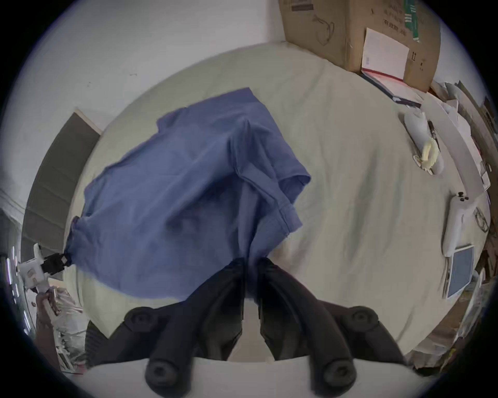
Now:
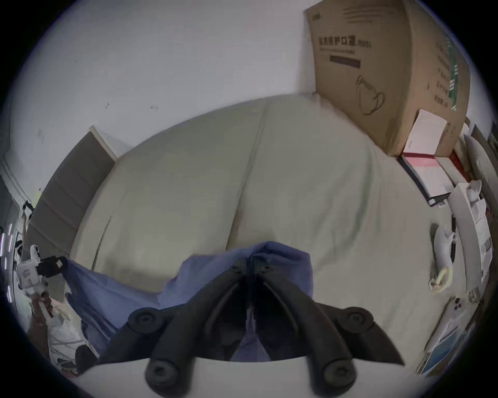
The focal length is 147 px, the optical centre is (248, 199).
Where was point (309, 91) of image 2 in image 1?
[278, 40]
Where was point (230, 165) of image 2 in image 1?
[197, 89]
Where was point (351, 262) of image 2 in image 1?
[300, 118]
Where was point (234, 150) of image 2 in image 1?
[202, 80]
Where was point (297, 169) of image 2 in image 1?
[252, 77]
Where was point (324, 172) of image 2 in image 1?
[276, 75]
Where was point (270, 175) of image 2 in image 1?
[229, 84]
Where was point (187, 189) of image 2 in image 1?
[161, 113]
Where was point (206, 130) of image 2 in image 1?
[180, 78]
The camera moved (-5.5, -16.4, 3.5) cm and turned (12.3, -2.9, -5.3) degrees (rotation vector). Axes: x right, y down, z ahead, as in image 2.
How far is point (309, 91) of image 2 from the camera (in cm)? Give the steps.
Match in image 1: (278, 40)
Lens distortion: too large to triangulate
Depth by eye: about 62.6 cm
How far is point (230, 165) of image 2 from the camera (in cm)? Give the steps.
Match in image 1: (197, 89)
Lens distortion: too large to triangulate
Depth by eye: about 35.7 cm
